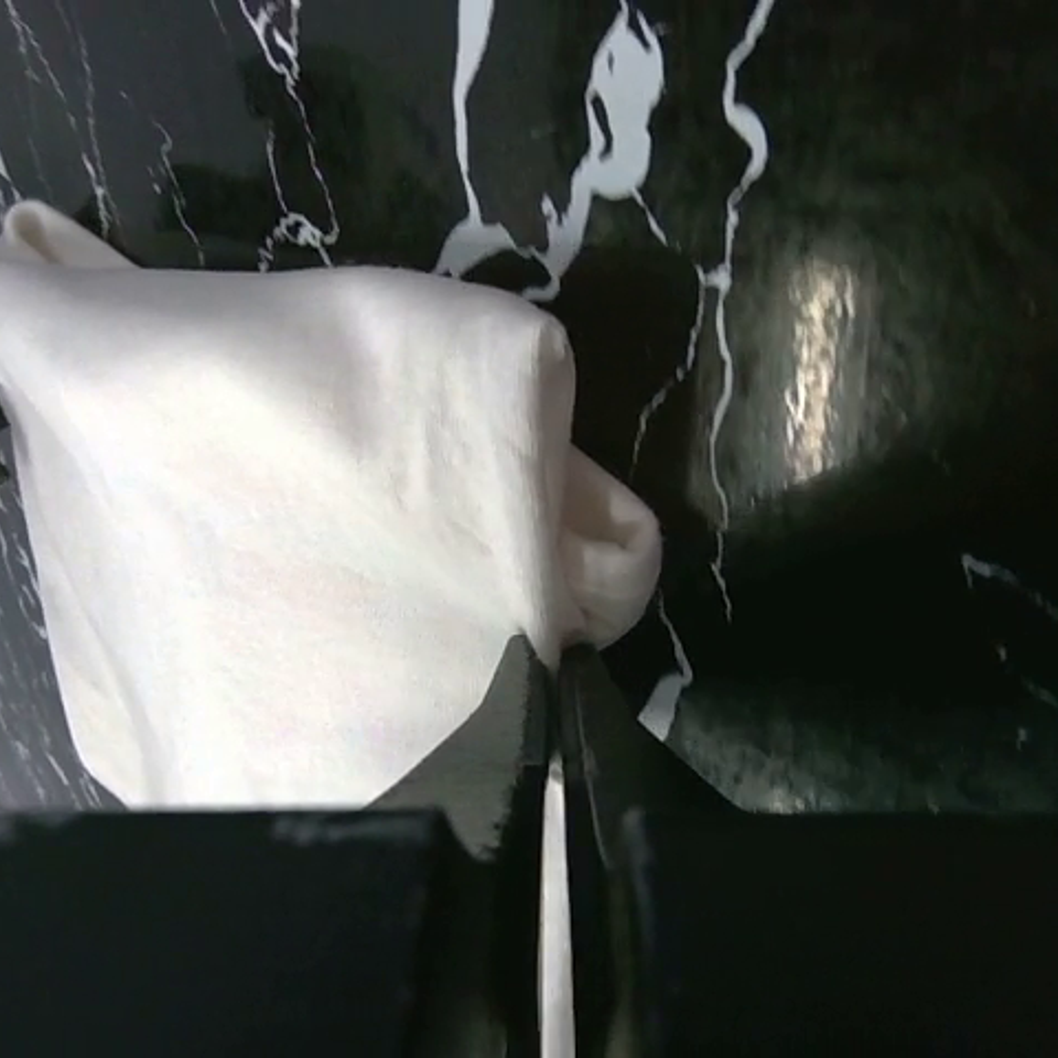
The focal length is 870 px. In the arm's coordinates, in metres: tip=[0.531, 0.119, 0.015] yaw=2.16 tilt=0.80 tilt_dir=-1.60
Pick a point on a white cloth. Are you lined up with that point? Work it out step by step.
White cloth: pixel (305, 486)
Spot straight below the gripper: (573, 639)
Offset right in the picture ≈ -0.047 m
Offset up in the picture ≈ 0.023 m
Picture right, in the arm's axes = (cos(yaw), sin(yaw)) = (cos(2.16), sin(2.16)) = (-0.556, 0.831)
Picture up, in the arm's axes = (-sin(yaw), cos(yaw)) = (-0.831, -0.556)
Move = offset right * picture right + offset up * picture up = -0.047 * (-0.556, 0.831) + 0.023 * (-0.831, -0.556) = (0.007, -0.052) m
New position = tip + move = (0.531, 0.119) + (0.007, -0.052) = (0.538, 0.067) m
Distance to move = sqrt(0.007^2 + (-0.052)^2) = 0.052 m
Lined up (within 0.02 m)? 0.052 >= 0.02, so no
